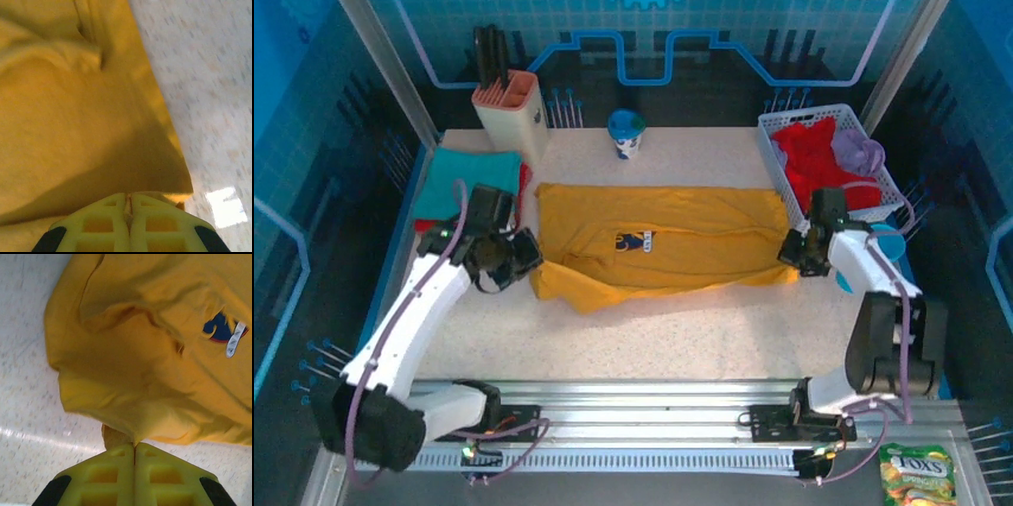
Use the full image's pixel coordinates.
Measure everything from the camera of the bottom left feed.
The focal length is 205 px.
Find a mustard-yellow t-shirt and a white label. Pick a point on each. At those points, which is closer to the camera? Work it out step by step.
Mustard-yellow t-shirt: pixel (137, 370), depth: about 26.9 cm
White label: pixel (234, 340), depth: about 33.3 cm
Depths: 26.9 < 33.3
Closer: mustard-yellow t-shirt
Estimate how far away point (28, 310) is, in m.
0.209
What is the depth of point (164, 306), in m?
0.257
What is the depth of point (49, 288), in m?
0.212
